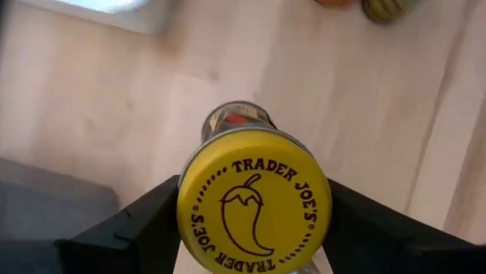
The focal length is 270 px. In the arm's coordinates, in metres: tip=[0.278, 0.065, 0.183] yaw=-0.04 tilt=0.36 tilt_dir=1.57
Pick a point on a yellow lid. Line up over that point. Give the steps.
Yellow lid: at (253, 203)
Going straight down, the gripper lands at: (246, 191)
Error right in the picture ≈ 0.000 m
Error up in the picture ≈ 0.002 m
Picture right, in the arm's axes = (cos(yaw), sin(yaw)) = (cos(-0.04), sin(-0.04)) = (0.999, -0.040)
Picture up, in the arm's axes = (-sin(yaw), cos(yaw)) = (0.040, 0.999)
Move = error right × picture right + error up × picture up = 0.000 × (0.999, -0.040) + 0.002 × (0.040, 0.999) = (0.000, 0.002) m
Target = tip + move = (0.278, 0.065) + (0.000, 0.002) = (0.278, 0.067) m
Distance to move = √(0.000² + 0.002²) = 0.002 m
Lined up before the move (within 0.02 m)? 0.002 < 0.02, so yes
